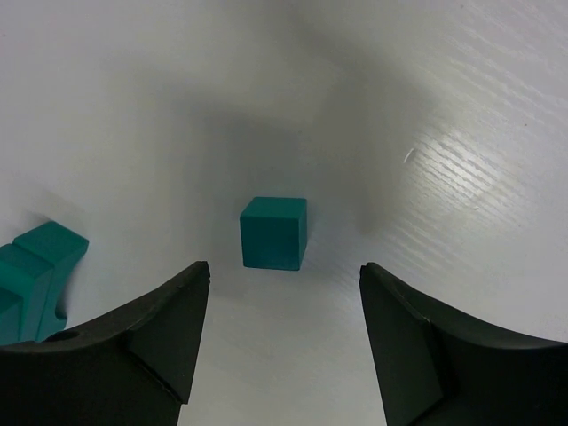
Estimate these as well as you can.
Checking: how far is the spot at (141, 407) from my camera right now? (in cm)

around 8.0 cm

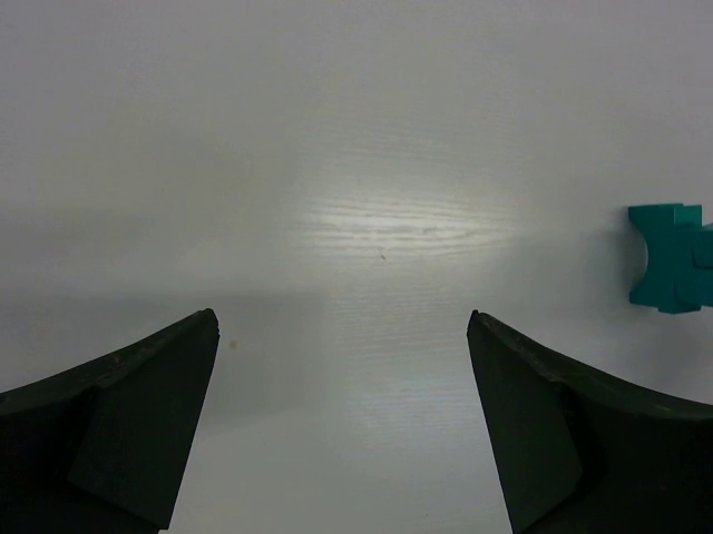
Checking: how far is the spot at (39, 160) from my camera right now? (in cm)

around 22.6 cm

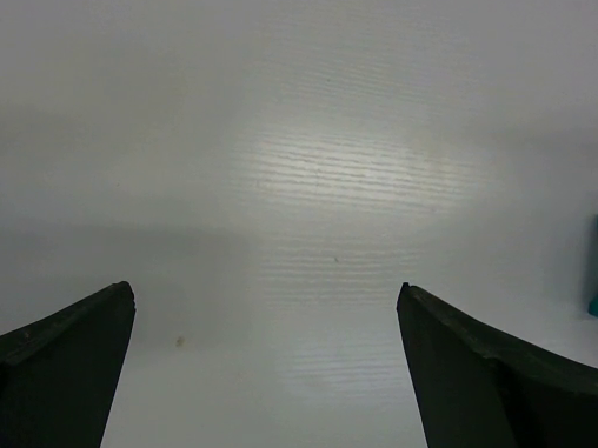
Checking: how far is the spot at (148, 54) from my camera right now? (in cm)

around 24.6 cm

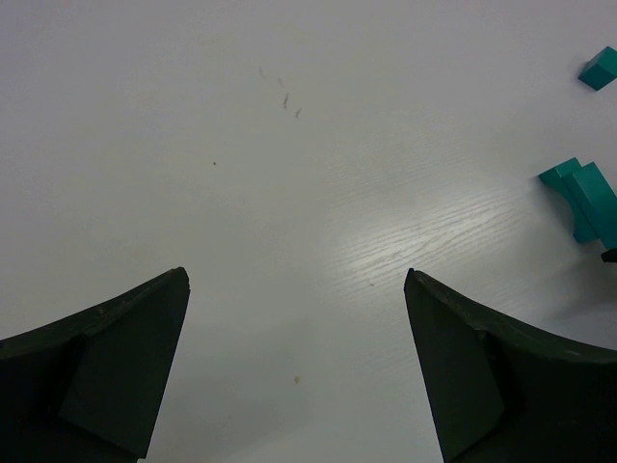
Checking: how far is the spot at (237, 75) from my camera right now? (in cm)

around 37.6 cm

